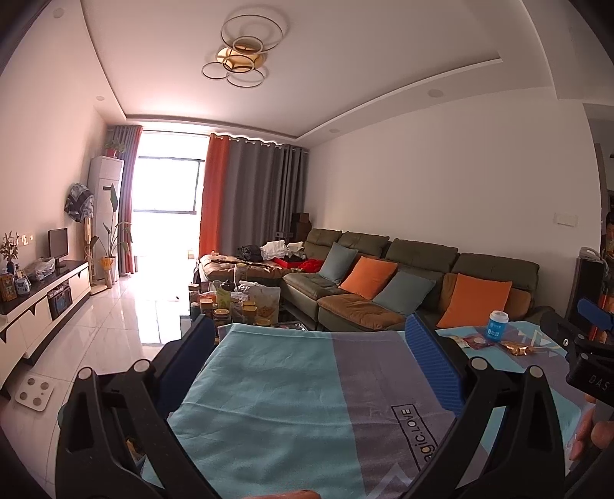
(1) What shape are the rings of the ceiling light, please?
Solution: Circular
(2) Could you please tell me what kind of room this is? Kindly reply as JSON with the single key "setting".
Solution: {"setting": "living room"}
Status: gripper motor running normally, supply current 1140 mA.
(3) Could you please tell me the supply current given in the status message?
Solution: 1140 mA
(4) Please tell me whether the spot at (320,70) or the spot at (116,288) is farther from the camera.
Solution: I'd go with the spot at (116,288).
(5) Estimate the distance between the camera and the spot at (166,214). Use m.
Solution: Maybe 3.23 metres.
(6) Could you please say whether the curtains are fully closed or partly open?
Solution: Partly open
